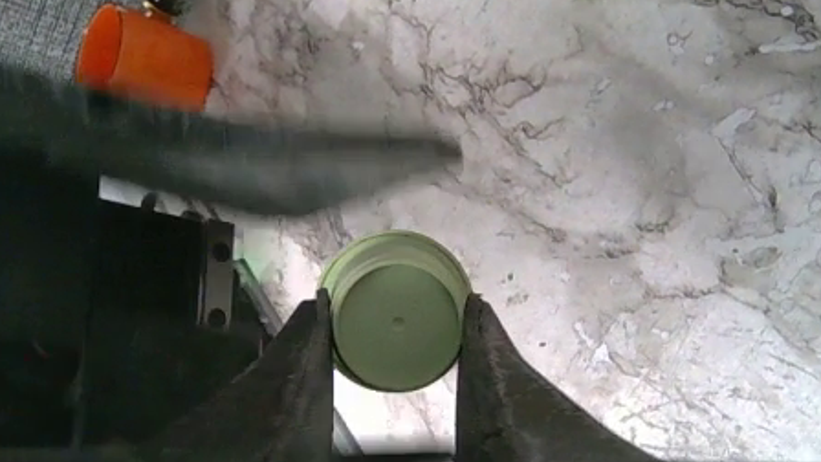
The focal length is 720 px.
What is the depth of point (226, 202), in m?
0.165
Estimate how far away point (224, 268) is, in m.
0.211
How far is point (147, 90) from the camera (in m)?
0.571
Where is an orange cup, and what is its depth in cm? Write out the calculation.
Pixel: (138, 55)
Edges: (83, 39), (213, 70)
Apparent size = √((213 − 83)² + (70 − 39)²) = 134 px
Physical size ≈ 11.4 cm
Depth = focal length × physical size / apparent size = 720 × 11.4 / 134 = 61.3 cm
